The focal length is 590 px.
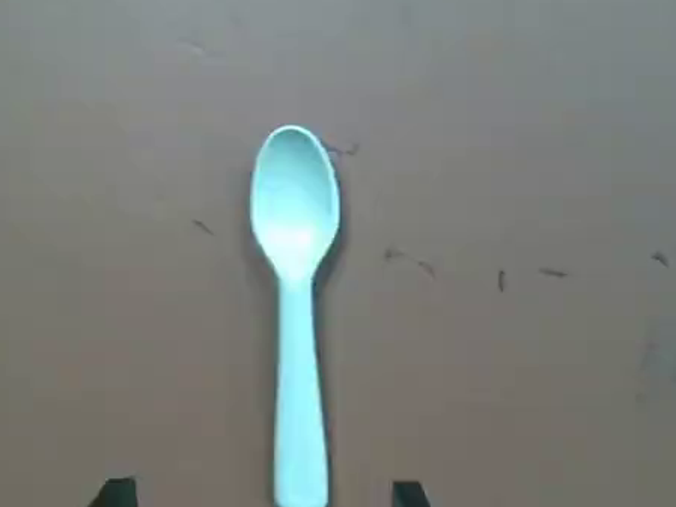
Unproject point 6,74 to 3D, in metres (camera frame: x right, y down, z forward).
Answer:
(-0.132, -0.071, 0.228)

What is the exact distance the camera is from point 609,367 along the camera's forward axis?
22.0 centimetres

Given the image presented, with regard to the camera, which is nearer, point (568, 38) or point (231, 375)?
point (568, 38)

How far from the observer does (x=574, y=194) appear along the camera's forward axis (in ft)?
0.71

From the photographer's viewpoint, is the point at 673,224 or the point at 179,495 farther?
the point at 179,495

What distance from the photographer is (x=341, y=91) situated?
0.22 meters

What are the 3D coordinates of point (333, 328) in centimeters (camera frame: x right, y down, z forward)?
(-0.2, 3.0, 22.7)

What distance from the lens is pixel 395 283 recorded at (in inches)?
8.80

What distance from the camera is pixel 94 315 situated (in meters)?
0.23

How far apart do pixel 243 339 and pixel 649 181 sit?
0.16 metres

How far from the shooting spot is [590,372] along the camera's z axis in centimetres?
22.1

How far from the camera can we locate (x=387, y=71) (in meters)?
0.22

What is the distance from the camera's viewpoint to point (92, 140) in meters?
0.23

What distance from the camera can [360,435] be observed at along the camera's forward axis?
0.23 meters

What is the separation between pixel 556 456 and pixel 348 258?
0.11 meters

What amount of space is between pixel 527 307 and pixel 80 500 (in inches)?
8.14

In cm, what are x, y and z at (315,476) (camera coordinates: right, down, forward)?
(-0.9, 9.0, 23.0)

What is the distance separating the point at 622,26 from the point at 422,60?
6.7 cm

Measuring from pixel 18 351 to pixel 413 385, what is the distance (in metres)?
0.17

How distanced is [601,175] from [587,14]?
0.179ft
